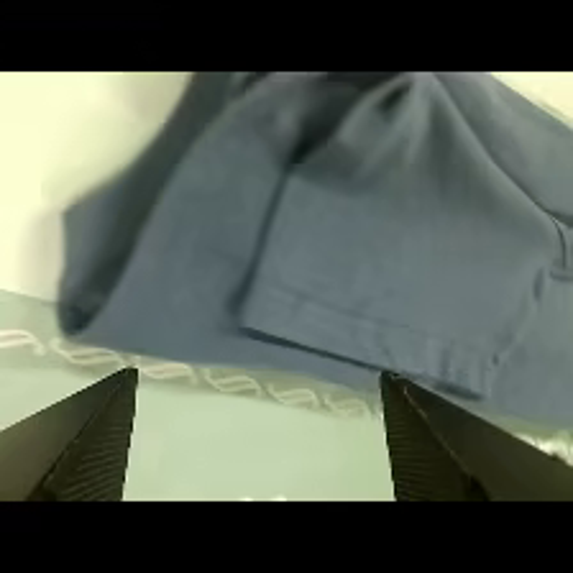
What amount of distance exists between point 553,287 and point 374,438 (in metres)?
0.156

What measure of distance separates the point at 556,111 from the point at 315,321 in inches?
7.84

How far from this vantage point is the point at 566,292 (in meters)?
0.395

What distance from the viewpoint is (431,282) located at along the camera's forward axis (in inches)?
13.37

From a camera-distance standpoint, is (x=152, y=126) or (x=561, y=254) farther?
(x=561, y=254)

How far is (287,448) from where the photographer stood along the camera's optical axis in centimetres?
31.5

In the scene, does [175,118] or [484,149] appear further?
[484,149]

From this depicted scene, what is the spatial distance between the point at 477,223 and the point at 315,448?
0.155m

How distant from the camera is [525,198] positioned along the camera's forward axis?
1.193 feet

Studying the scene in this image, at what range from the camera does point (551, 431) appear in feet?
1.343

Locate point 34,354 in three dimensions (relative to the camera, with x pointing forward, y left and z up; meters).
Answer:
(0.253, 0.096, -0.024)

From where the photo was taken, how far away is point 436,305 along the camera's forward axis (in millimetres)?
344

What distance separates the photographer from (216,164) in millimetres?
274

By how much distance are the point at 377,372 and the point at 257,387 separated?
7.1 centimetres

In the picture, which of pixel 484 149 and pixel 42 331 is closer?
pixel 42 331

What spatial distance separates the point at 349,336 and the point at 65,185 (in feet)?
0.511

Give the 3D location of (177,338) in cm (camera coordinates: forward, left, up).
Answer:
(27.9, 4.0, -1.9)

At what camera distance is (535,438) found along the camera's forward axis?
1.326ft

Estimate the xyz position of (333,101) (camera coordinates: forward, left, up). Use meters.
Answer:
(0.295, -0.032, 0.094)

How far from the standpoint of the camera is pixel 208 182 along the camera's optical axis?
27.4 cm

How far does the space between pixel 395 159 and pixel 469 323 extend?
10.9 cm
